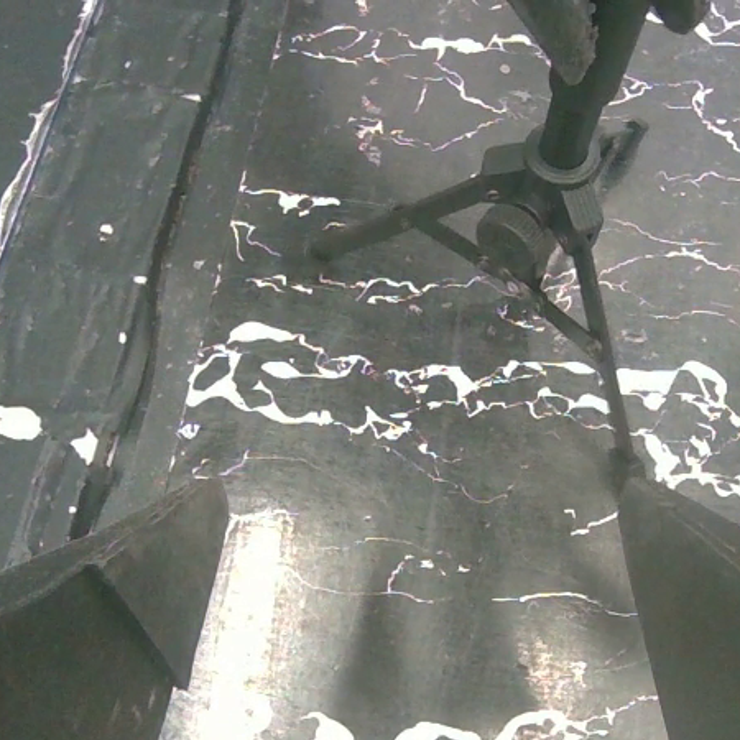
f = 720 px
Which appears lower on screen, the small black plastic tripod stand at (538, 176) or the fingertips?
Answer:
the fingertips
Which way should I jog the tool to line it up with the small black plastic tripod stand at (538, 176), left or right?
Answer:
right
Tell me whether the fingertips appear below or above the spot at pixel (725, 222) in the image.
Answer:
below
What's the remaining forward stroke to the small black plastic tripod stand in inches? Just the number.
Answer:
4.6
